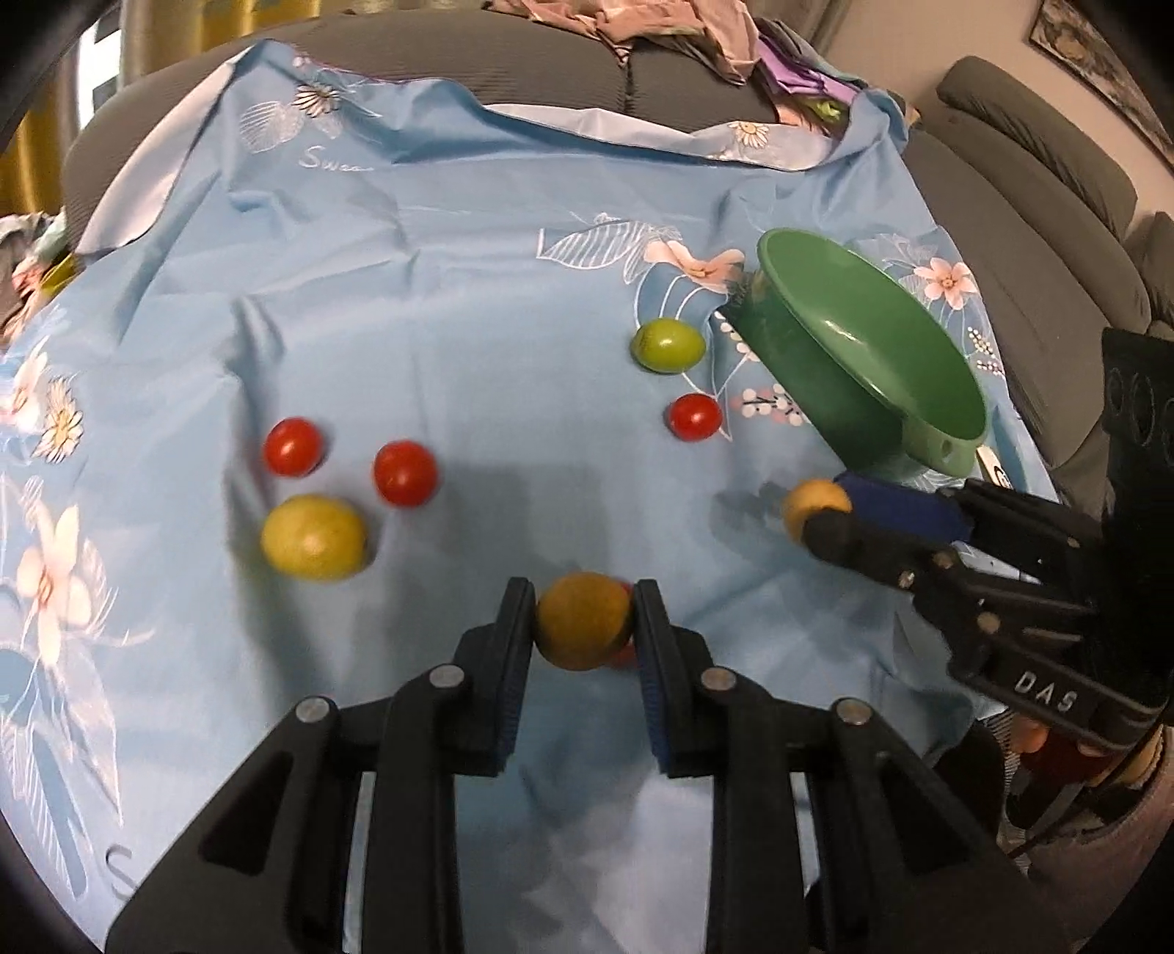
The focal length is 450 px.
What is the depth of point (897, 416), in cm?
18.7
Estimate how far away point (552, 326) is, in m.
0.263
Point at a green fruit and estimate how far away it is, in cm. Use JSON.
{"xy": [667, 346], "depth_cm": 24.6}
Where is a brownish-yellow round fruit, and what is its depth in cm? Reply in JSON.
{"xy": [584, 619], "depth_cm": 10.4}
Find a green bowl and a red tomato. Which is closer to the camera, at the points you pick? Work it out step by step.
Green bowl: pixel (873, 346), depth: about 33.0 cm
Red tomato: pixel (693, 417), depth: about 22.7 cm
Compare the depths: 22.7 < 33.0
Answer: red tomato
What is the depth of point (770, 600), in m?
0.170
